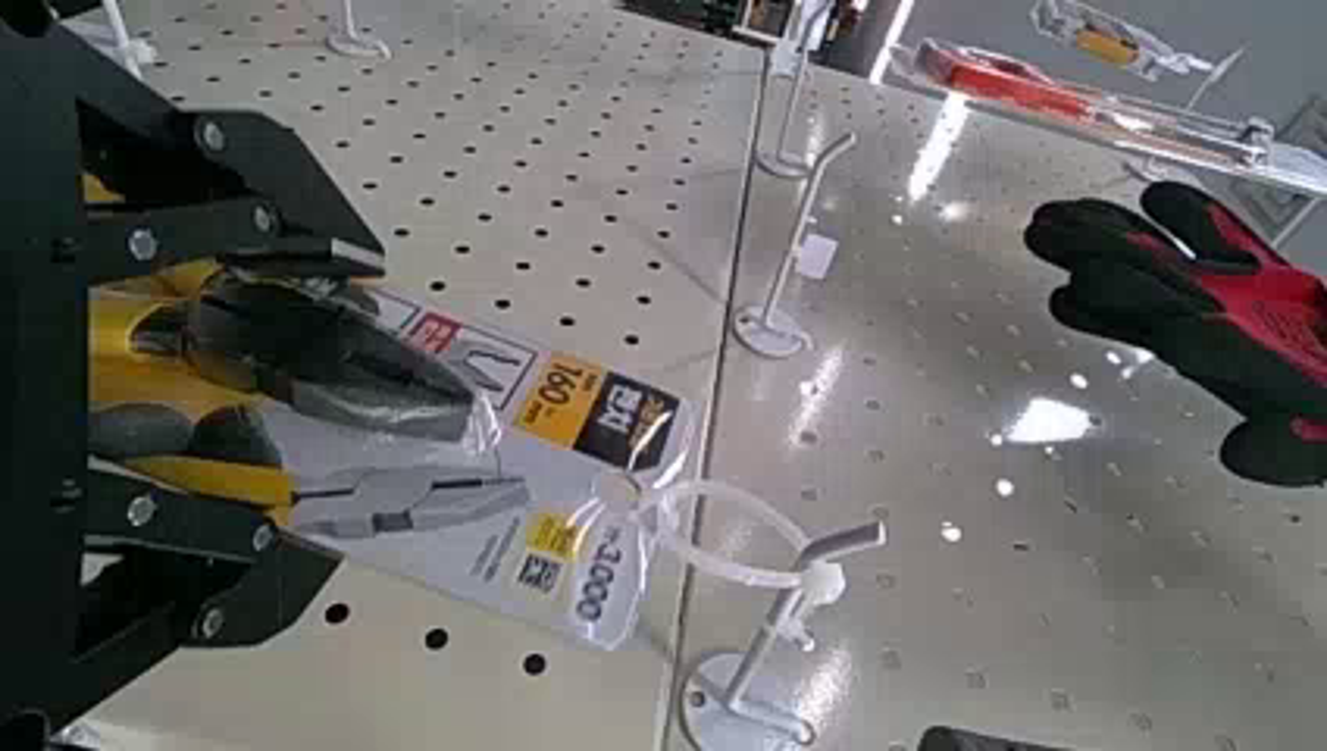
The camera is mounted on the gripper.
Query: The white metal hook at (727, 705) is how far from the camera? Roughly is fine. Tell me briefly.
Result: Maybe 0.19 metres.
